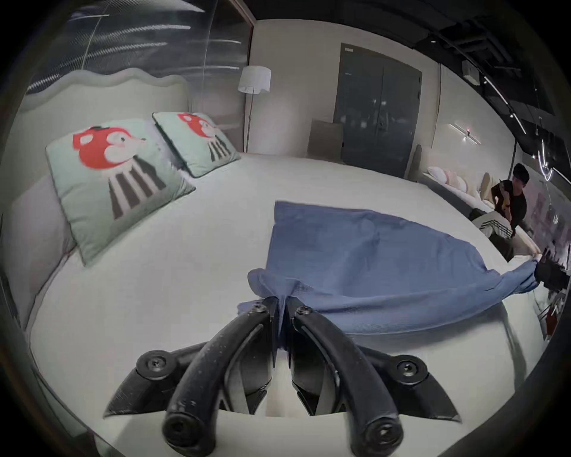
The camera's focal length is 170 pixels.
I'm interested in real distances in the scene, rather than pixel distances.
distance from the point at (257,146) to the point at (416,216)? About 2.48 m, straight-line.
Which is farther from the spot the photo was taken from, the point at (346,148) or the point at (322,177)? The point at (346,148).
Compute the depth of the point at (166,246) in camera coordinates. I'd estimate 0.28 m.
What distance is the point at (416,216) from the camera at? It's roughly 0.50 m from the lens.
I want to know how far the point at (246,88) is from the camera. Looks like 1.46 m.
Distance from camera to the point at (304,145): does it exceed 1 m? True or false? true
Could you check if the point at (257,146) is closer to the camera than 4 m? True or false? true
what's the real distance the point at (346,148) to the point at (246,88) 1.72 m or so.
